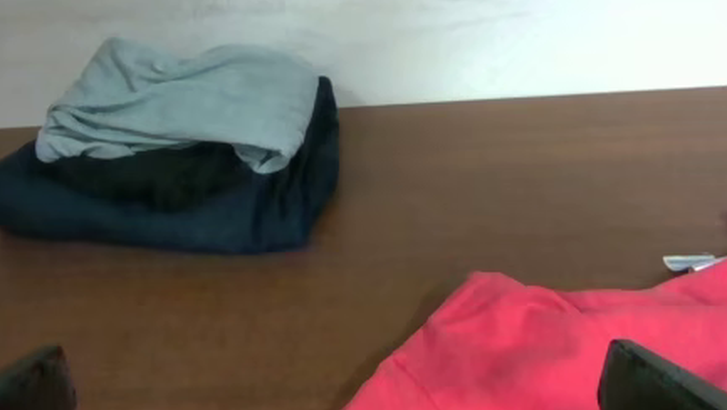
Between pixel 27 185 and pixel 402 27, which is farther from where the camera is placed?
pixel 402 27

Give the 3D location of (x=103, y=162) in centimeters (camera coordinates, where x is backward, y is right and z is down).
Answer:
(-41.1, -20.1, -3.3)

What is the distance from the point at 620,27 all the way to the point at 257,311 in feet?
1.580

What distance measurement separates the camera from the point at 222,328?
34.0 centimetres

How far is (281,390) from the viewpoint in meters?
0.300

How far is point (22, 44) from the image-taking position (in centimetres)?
57.7

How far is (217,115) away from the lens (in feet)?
1.349

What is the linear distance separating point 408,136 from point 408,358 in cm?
29.4

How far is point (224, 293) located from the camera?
367 millimetres

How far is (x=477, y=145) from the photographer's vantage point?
526mm

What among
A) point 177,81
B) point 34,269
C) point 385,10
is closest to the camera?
point 34,269

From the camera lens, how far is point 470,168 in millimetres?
490

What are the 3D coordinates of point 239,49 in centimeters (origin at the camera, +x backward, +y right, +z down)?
(-48.7, -11.3, -14.2)

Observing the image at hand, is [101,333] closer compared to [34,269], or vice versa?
[101,333]

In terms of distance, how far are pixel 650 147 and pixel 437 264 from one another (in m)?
0.262

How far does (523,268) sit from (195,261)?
0.231 metres

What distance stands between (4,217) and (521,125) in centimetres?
47.4

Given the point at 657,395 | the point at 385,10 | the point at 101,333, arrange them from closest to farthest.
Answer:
the point at 657,395, the point at 101,333, the point at 385,10

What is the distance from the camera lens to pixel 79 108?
415mm

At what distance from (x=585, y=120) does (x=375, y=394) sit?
40.0cm

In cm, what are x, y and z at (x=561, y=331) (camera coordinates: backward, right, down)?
(-29.4, 10.4, 6.6)

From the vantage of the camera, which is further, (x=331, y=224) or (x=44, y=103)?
(x=44, y=103)

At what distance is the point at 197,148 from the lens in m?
0.410
